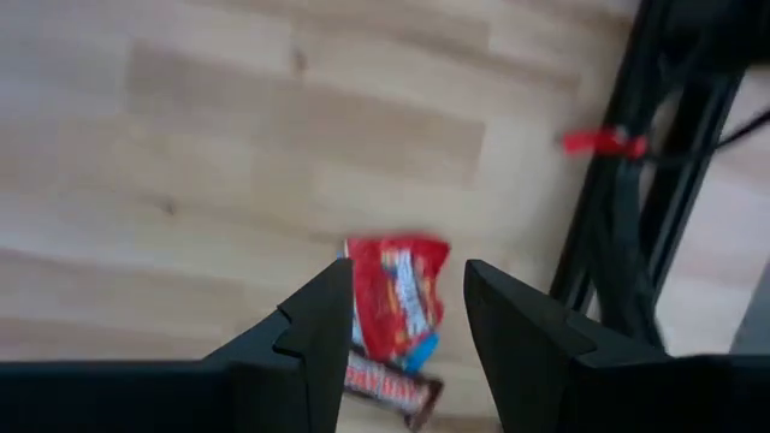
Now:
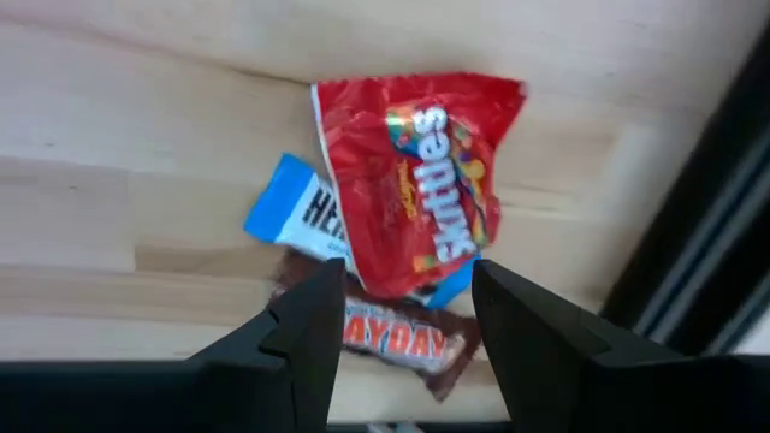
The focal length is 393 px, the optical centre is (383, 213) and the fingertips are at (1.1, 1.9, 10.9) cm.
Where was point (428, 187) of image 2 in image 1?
[398, 294]
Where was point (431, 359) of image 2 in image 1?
[407, 402]
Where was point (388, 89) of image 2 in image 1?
[382, 244]
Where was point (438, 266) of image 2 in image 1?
[409, 339]
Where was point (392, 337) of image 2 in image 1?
[383, 385]
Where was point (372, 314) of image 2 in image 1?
[371, 370]
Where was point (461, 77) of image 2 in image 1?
[417, 240]
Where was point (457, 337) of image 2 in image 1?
[424, 387]
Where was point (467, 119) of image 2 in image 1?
[419, 261]
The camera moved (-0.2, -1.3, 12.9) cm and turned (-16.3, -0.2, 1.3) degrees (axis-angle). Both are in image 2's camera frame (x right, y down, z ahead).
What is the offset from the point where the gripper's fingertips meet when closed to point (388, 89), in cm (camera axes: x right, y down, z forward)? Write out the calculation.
Match in image 1: (382, 244)
Lens distortion: small
Corrected for the turn = (382, 244) rotated by (16.3, 0.2, -1.3) degrees = (383, 131)
Disparity in y = 131 - 89 = 42 px
Pixels from centre = 131 - 213 = -82 px
Depth = (focal length * move down - pixels from centre * move ahead) / disparity = (393 * (-1.3) - (-82) * 12.9) / 42 = (-510.9 - (-1057.8)) / 42 = 546.9 / 42 = 13.0 cm
Right of the camera = (x - centre x) * depth / focal length = (388 - 383) * 13.0 / 393 = 0.2 cm
Down from the camera = (y - centre y) * depth / focal length = (89 - 213) * 13.0 / 393 = -4.1 cm
Offset = (right, down, depth) - fingertips = (0.2, -4.1, 13.0) - (1.1, 1.9, 10.9) = (-0.9, -6.0, 2.1) cm
Between the fingers? no
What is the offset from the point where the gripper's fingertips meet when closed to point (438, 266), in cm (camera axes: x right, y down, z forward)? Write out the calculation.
Match in image 1: (409, 339)
Lens distortion: small
Corrected for the turn = (409, 339) rotated by (16.3, 0.2, -1.3) degrees = (411, 223)
Disparity in y = 223 - 266 = -43 px
Pixels from centre = 223 - 213 = 10 px
Depth = (focal length * move down - pixels from centre * move ahead) / disparity = (393 * (-1.3) - 10 * 12.9) / (-43) = (-510.9 - 129) / (-43) = -639.9 / (-43) = 14.9 cm
Right of the camera = (x - centre x) * depth / focal length = (438 - 383) * 14.9 / 393 = 2.1 cm
Down from the camera = (y - centre y) * depth / focal length = (266 - 213) * 14.9 / 393 = 2.0 cm
Offset = (right, down, depth) - fingertips = (2.1, 2.0, 14.9) - (1.1, 1.9, 10.9) = (1.0, 0.1, 4.0) cm
Between the fingers? no
